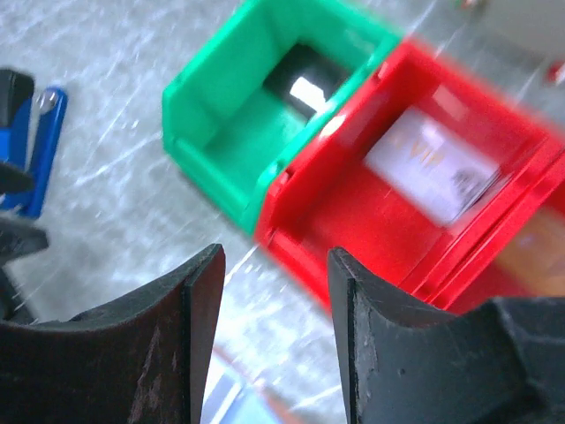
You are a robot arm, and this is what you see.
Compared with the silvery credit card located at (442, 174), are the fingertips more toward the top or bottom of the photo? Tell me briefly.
The fingertips are nearer the bottom of the photo than the silvery credit card located at (442, 174).
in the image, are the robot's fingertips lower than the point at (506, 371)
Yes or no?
No.
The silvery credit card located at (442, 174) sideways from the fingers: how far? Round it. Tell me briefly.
Best guess: 0.12 m to the right.
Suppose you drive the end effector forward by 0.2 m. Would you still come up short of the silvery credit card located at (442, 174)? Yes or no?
No.
